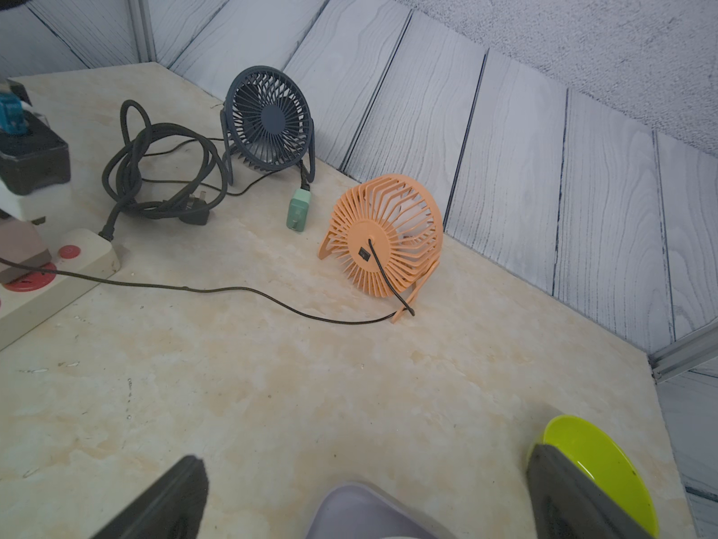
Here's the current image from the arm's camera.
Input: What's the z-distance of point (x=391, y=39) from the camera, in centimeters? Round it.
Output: 48 centimeters
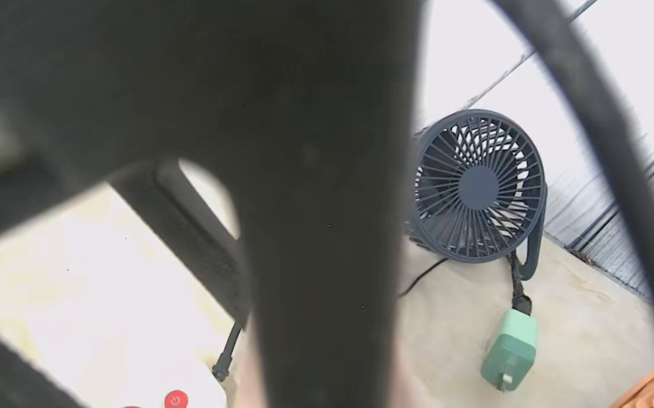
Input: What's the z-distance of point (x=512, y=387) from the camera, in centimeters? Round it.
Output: 36 centimeters
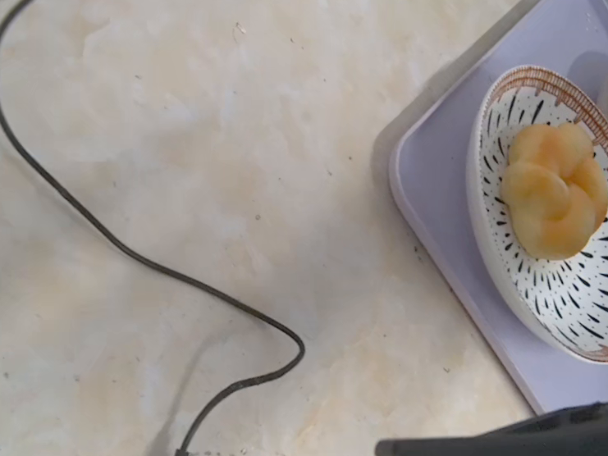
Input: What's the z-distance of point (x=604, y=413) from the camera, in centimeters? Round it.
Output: 14 centimeters
